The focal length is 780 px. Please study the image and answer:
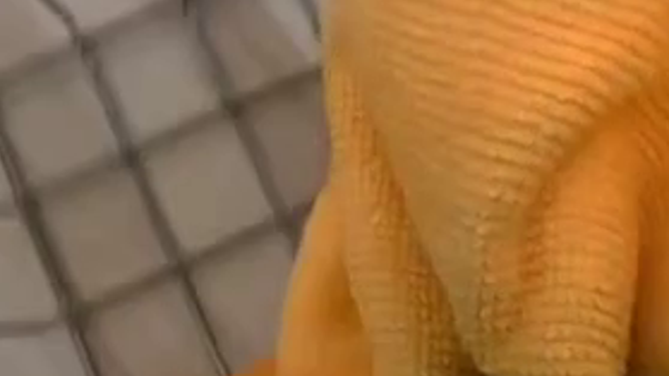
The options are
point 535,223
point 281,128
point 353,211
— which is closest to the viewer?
point 535,223

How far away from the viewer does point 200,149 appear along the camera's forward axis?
0.600ft

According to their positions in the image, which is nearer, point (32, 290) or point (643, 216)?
point (643, 216)

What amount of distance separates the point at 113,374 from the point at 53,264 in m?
0.028

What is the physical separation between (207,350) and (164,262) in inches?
0.86

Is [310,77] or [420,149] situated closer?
[420,149]

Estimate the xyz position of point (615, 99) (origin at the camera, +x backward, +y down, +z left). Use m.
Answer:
(-0.085, -0.010, -0.031)

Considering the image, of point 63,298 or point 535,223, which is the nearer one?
point 535,223

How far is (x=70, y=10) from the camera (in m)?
0.196

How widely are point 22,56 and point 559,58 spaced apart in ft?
0.482

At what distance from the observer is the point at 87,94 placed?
191mm

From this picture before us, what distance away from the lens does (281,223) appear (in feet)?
0.576

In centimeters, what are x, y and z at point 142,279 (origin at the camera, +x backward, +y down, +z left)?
(-17.9, 2.0, 4.1)

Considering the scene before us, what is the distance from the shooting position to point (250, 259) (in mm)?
175

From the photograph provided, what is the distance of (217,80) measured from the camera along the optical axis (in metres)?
0.186

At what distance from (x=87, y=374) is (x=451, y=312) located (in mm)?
105

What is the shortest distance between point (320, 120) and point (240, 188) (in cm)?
2.3

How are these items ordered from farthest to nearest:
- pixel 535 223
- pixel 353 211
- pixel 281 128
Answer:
pixel 281 128 → pixel 353 211 → pixel 535 223

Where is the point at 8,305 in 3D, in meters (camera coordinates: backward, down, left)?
(-0.183, 0.026, 0.069)

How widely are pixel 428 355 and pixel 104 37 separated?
125 mm

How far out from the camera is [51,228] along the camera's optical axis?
18.5 cm

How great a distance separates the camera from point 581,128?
0.084m

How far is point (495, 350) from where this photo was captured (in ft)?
0.284
